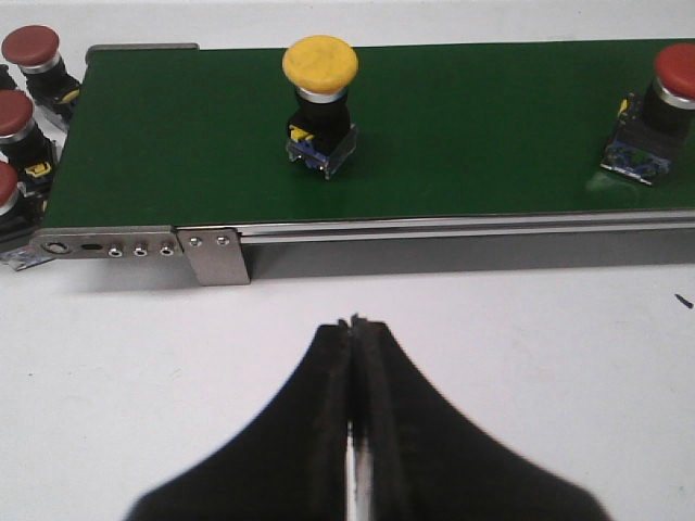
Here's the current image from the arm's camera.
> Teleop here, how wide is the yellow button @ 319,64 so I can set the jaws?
1.5 inches
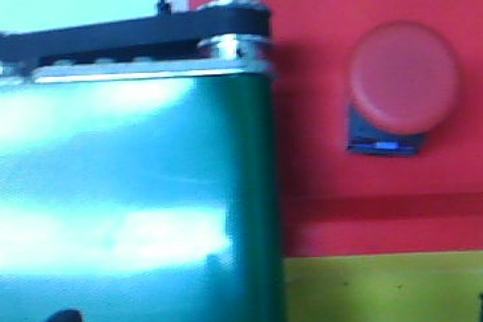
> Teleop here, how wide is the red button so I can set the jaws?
1.4 inches
